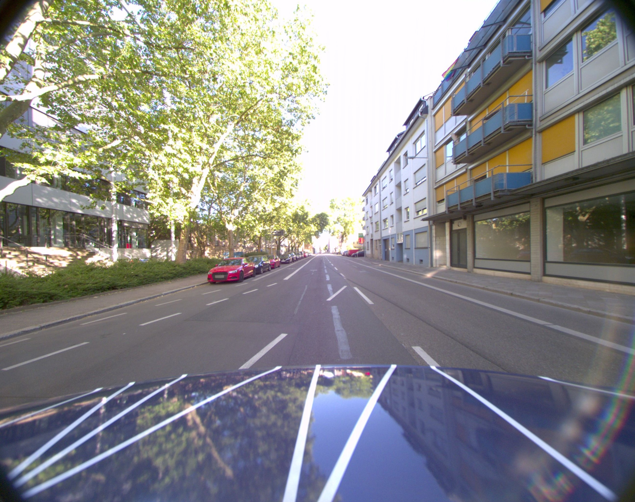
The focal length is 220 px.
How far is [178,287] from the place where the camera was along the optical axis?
11649 mm

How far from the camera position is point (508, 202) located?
32.9ft

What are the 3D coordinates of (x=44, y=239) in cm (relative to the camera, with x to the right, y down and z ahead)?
(-2248, -115, 1829)

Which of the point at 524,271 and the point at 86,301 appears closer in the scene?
the point at 86,301

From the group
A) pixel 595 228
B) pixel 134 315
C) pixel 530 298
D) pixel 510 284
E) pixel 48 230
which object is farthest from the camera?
pixel 48 230

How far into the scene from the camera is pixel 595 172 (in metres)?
6.21

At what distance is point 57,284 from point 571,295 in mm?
17801

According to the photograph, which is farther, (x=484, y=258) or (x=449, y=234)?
(x=449, y=234)

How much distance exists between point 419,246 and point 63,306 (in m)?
21.8

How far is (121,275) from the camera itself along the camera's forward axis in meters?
10.6

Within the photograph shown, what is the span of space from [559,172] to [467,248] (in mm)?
5949

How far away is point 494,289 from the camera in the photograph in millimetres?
8775

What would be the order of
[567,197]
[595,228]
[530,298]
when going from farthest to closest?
[595,228] > [567,197] > [530,298]

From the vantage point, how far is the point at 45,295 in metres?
7.04

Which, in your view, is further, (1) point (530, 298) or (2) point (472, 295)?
(2) point (472, 295)

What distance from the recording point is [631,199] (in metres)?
6.61

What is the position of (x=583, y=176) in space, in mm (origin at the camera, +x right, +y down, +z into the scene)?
(7754, -2252, 6537)

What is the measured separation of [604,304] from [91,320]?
14.3 m

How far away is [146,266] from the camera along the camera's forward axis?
12374 millimetres

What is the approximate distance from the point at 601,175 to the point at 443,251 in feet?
35.4

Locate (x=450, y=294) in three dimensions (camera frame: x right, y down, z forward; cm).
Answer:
(502, 154, 847)

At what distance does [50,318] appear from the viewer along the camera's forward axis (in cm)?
630

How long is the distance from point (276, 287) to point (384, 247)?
24.1m
